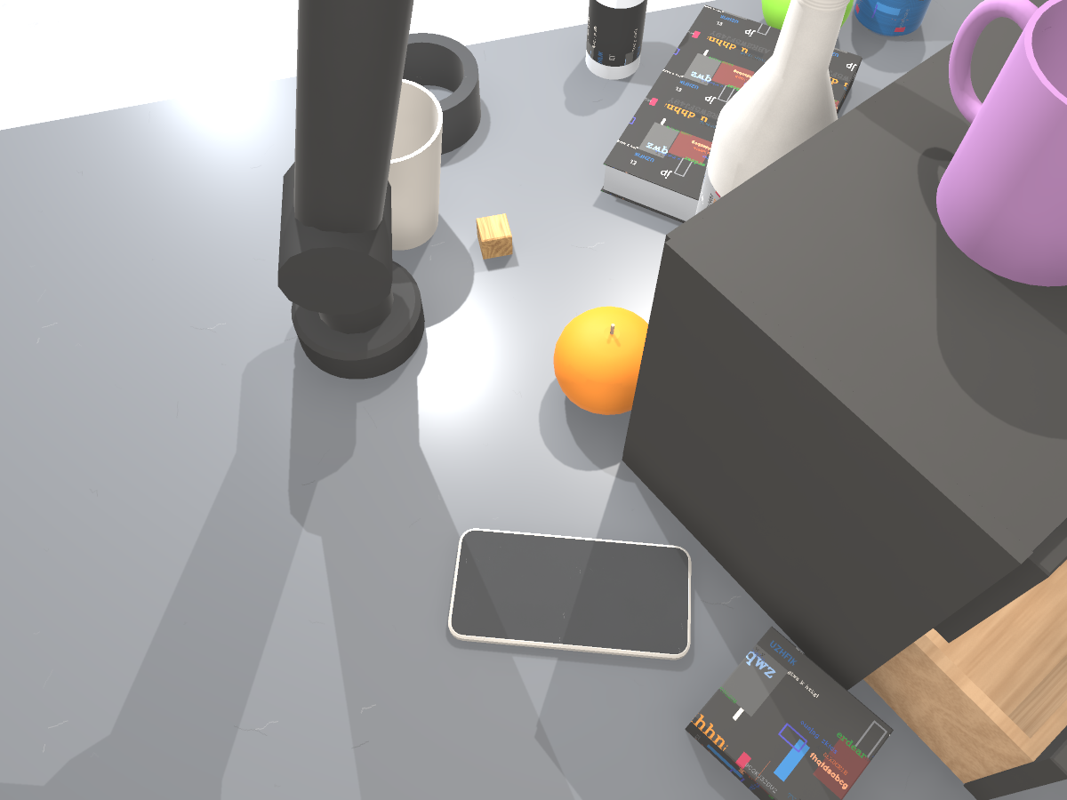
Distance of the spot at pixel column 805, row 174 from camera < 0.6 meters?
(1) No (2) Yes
2

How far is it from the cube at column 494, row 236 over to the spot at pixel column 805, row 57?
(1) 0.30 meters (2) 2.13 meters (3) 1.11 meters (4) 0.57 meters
1

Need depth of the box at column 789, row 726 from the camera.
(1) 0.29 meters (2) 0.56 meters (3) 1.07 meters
2

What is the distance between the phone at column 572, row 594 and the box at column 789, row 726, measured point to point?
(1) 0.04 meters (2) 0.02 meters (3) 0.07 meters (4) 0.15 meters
4

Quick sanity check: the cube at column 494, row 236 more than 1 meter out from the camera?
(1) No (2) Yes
1

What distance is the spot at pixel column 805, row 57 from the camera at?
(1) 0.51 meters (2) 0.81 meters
1

